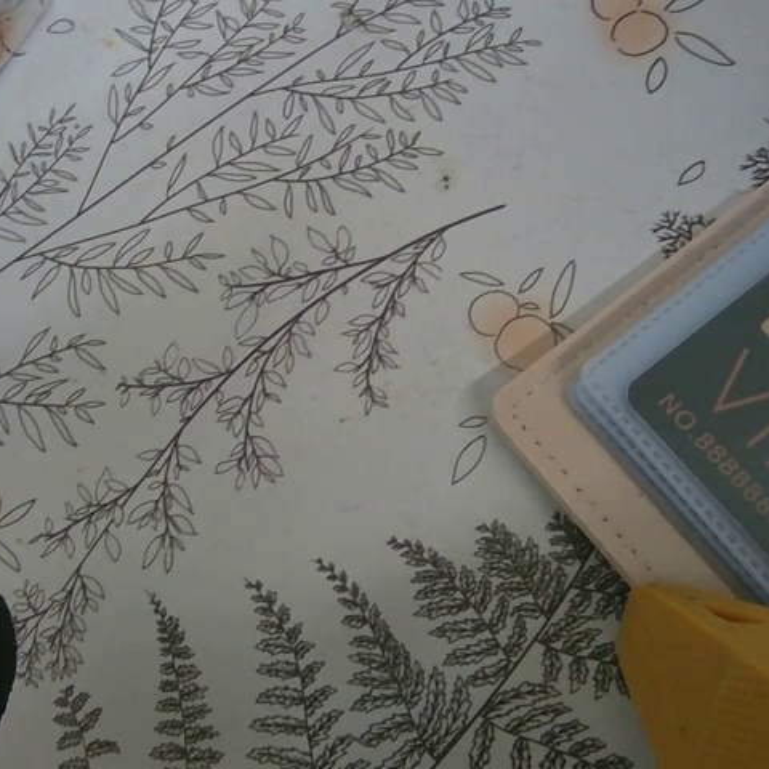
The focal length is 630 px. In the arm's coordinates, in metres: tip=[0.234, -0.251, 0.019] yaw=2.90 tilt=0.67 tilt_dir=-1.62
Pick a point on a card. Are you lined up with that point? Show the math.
Card: pixel (740, 377)
Going straight down, the gripper lands at: (326, 607)
Error right in the picture ≈ 0.064 m
Error up in the picture ≈ 0.034 m
Picture right, in the arm's axes = (cos(yaw), sin(yaw)) = (cos(2.90), sin(2.90)) = (-0.971, 0.239)
Picture up, in the arm's axes = (-sin(yaw), cos(yaw)) = (-0.239, -0.971)
Move = error right * picture right + error up * picture up = 0.064 * (-0.971, 0.239) + 0.034 * (-0.239, -0.971) = (-0.070, -0.018) m
Goal = tip + move = (0.234, -0.251) + (-0.070, -0.018) = (0.164, -0.269) m
Length of the move = sqrt((-0.070)^2 + (-0.018)^2) = 0.072 m
Lined up (within 0.02 m)? 0.072 >= 0.02, so no
